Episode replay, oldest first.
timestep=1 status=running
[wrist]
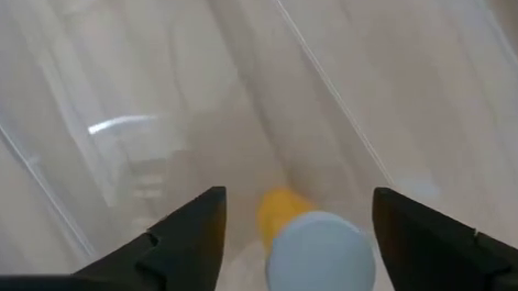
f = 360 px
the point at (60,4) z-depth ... 14 centimeters
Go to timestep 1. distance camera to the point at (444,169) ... 16 centimeters
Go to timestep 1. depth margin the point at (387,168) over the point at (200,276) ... 8 centimeters
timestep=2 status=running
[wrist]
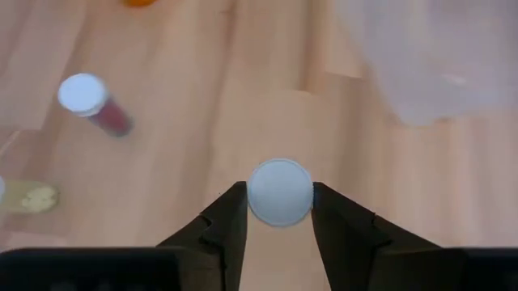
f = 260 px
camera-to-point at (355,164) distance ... 24 centimeters
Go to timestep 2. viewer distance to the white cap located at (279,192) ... 10 centimeters
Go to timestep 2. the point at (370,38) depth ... 28 centimeters
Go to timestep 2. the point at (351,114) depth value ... 25 centimeters
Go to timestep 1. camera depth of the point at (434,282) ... 7 centimeters
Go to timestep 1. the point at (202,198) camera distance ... 10 centimeters
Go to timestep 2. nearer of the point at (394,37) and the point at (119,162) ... The point at (119,162)
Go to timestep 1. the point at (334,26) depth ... 15 centimeters
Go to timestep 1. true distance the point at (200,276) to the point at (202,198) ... 2 centimeters
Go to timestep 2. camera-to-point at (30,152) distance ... 21 centimeters
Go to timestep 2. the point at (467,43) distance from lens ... 29 centimeters
